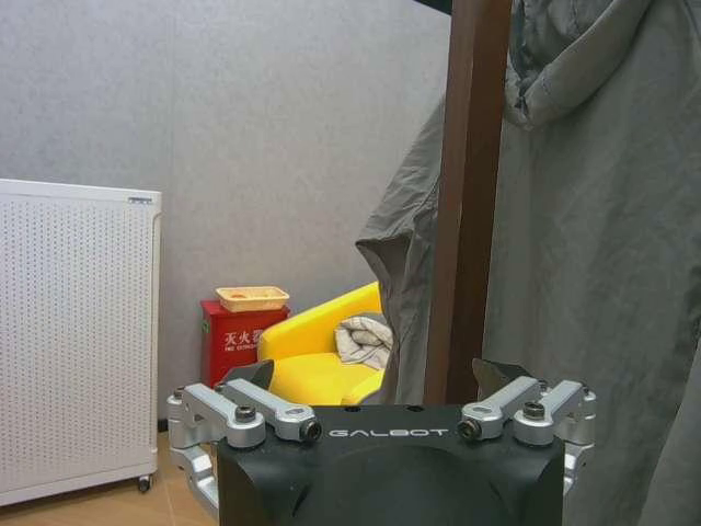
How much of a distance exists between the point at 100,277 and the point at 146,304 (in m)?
0.141

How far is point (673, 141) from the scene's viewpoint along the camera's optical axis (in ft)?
0.867

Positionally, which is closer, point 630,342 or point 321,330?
point 630,342

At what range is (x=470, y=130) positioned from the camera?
29.6 cm

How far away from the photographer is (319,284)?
1.980m

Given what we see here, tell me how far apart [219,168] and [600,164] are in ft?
5.154

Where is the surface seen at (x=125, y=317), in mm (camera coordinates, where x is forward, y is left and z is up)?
(1233, 650, -136)

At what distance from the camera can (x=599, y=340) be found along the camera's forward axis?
29.9cm

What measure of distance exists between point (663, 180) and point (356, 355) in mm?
1364

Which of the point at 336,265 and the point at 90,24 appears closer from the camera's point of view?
the point at 90,24

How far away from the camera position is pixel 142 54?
4.830 feet

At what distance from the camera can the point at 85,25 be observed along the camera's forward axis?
4.549 feet

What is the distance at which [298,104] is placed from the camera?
1803 mm

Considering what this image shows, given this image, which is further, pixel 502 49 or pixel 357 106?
pixel 357 106

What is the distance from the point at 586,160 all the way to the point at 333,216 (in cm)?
168.9

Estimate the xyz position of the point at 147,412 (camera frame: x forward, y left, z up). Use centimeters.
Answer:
(131.2, 62.5, -43.7)

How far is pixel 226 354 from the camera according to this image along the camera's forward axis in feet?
5.229

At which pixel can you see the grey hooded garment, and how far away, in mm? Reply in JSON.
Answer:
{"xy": [592, 241], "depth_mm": 303}
